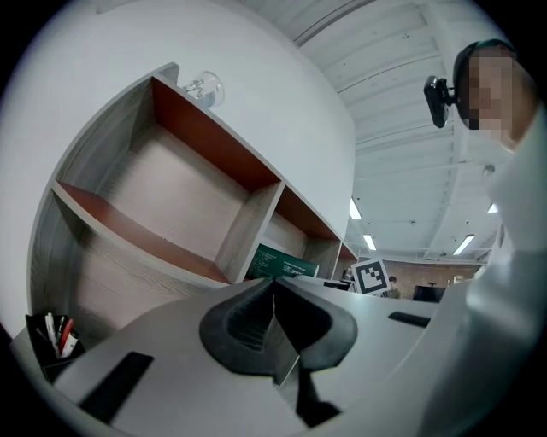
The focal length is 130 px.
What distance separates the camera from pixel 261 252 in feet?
0.972

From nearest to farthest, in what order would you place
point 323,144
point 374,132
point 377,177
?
point 323,144 < point 374,132 < point 377,177

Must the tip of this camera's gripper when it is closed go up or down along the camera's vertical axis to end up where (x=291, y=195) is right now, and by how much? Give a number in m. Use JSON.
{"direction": "up", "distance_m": 0.101}

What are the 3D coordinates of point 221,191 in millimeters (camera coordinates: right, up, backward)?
(-124, 63, -299)

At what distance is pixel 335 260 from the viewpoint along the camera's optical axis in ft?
1.257

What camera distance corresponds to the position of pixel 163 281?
20.9cm

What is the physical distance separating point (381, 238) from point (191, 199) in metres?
4.998

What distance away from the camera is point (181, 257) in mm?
181

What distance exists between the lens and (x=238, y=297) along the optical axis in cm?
7.3

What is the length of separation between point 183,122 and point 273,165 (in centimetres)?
28.3

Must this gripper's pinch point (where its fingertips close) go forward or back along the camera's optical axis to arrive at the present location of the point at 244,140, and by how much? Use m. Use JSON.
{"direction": "forward", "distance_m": 0.085}

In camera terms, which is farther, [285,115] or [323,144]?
[323,144]

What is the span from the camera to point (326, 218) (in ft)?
1.948

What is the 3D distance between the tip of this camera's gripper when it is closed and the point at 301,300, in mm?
38

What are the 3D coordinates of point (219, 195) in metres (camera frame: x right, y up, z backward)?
(-0.129, 0.054, -0.295)

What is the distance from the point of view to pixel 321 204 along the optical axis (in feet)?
1.875

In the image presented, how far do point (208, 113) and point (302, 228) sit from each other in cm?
40.6

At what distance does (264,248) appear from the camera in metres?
0.299

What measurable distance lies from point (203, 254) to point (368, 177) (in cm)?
255.3

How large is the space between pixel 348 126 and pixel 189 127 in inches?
55.78

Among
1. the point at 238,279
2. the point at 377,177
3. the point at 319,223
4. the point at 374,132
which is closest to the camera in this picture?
the point at 238,279

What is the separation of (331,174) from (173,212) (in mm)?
712

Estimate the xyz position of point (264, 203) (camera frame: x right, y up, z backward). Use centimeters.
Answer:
(-1.6, 2.7, -24.7)

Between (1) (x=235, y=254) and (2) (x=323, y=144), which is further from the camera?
(2) (x=323, y=144)

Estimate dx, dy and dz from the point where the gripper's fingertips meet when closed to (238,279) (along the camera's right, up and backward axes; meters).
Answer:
(-0.060, -0.043, -0.075)

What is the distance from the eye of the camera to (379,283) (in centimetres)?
17.8

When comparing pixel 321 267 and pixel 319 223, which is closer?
pixel 319 223
